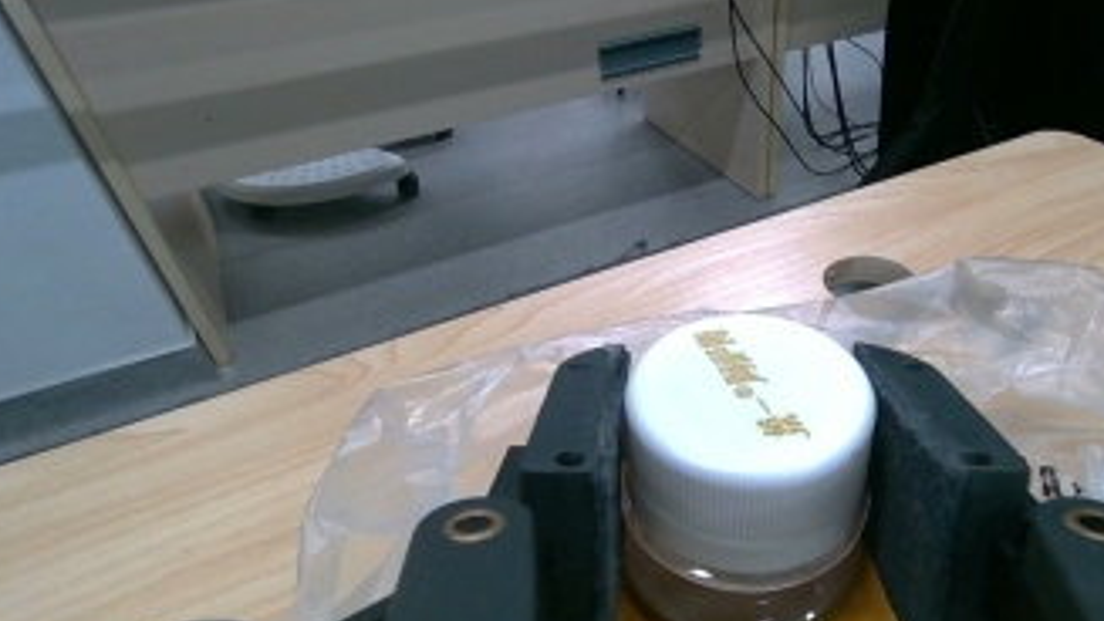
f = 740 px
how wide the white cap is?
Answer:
0.028 metres
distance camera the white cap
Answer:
0.090 metres
